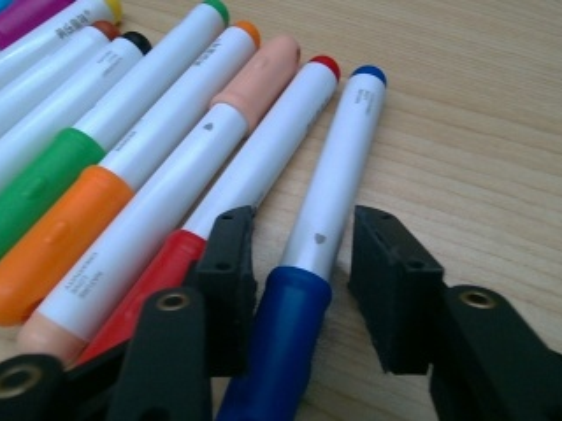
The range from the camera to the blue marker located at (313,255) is 90 mm.
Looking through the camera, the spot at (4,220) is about 98 mm away.
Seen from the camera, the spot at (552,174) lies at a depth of 134 mm.
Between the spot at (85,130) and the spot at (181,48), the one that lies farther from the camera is the spot at (181,48).
